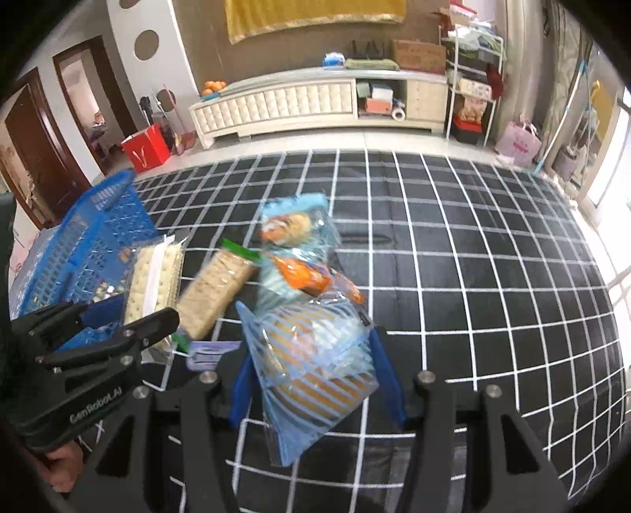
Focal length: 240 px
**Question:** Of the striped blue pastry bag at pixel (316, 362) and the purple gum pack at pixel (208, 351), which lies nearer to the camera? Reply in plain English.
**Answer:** The nearer one is the striped blue pastry bag.

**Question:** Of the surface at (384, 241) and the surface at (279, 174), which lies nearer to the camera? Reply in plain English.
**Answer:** The nearer one is the surface at (384, 241).

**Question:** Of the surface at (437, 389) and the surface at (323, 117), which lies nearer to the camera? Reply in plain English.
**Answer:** The nearer one is the surface at (437, 389).

